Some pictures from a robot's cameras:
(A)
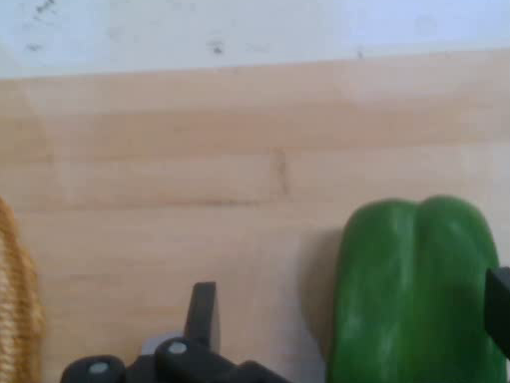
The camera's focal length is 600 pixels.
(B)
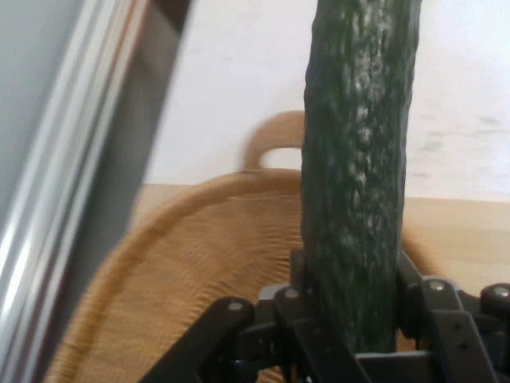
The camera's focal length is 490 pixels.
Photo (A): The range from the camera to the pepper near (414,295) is 22 cm.
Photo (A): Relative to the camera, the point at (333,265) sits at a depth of 27 cm.
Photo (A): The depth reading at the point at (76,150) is 29 cm.
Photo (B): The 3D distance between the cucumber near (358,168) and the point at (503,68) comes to 32 cm.
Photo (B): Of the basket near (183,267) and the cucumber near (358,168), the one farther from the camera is the basket.
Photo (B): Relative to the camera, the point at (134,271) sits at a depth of 37 cm.
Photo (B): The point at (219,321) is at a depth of 13 cm.
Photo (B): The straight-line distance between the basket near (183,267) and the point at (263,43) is 24 cm.
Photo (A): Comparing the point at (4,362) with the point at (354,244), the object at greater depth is the point at (354,244).
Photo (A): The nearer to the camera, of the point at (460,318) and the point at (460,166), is the point at (460,318).
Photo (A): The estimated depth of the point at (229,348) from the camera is 26 cm.
